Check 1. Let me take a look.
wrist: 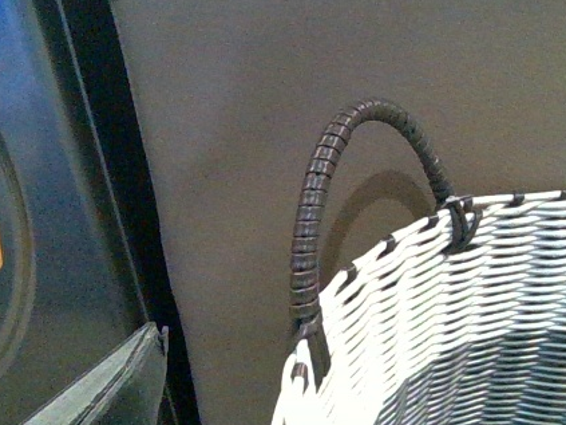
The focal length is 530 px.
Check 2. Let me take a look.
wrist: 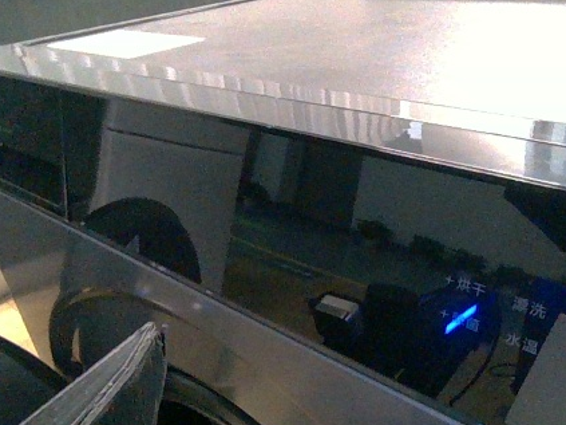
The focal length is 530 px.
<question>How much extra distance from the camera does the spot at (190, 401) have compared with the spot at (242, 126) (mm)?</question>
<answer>In this image, the spot at (190, 401) is behind the spot at (242, 126) by roughly 157 mm.</answer>
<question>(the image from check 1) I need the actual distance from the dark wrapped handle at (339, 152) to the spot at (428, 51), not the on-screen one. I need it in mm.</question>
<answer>The distance separating the dark wrapped handle at (339, 152) and the spot at (428, 51) is roughly 113 mm.</answer>
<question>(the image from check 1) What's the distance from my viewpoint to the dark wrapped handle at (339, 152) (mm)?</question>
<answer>In camera coordinates, the dark wrapped handle at (339, 152) has a depth of 239 mm.</answer>
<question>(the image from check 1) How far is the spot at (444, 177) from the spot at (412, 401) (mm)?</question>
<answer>Between the spot at (444, 177) and the spot at (412, 401), the distance is 169 mm.</answer>
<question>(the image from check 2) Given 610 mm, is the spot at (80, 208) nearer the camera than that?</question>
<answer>yes</answer>
